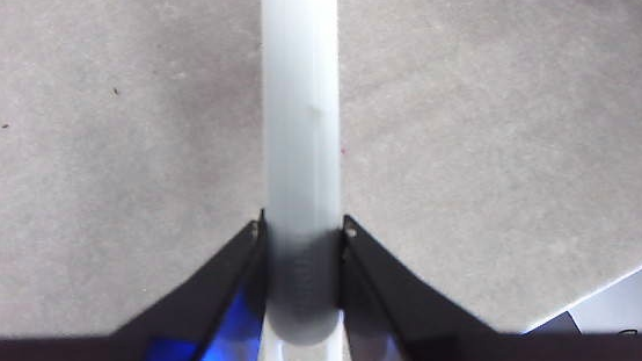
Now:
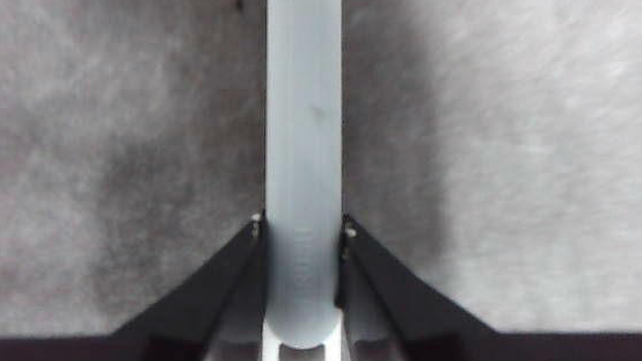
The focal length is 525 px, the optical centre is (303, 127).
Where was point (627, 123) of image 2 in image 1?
[475, 6]
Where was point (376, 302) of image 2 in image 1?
on the gripper
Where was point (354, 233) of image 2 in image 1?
on the gripper
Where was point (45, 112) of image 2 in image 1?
[253, 63]
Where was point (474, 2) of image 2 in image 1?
out of view
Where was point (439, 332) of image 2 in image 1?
on the gripper
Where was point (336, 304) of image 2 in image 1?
moved
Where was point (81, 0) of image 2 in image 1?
[251, 22]
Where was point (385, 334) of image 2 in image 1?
on the gripper
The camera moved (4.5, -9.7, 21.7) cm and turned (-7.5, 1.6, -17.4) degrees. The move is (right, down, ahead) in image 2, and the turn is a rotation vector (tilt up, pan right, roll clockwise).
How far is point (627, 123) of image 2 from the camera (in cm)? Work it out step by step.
Match in image 1: (475, 6)
Lens distortion: small
Without the rotation = (475, 6) rotated by (7.5, -1.6, 17.4) degrees = (504, -9)
Parallax in y = -9 − 123 = -132 px
Pixels from centre = -9 − 127 = -136 px
Depth = (focal length × move down − pixels from centre × move ahead) ÷ parallax = (525 × (-9.7) − (-136) × 21.7) ÷ (-132) = (-5092.5 − (-2951.2)) ÷ (-132) = -2141.3 ÷ (-132) = 16.2 cm
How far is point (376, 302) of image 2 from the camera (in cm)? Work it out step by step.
Match in image 1: it moves with the camera, so can't triangulate
Depth ≈ 9.4 cm
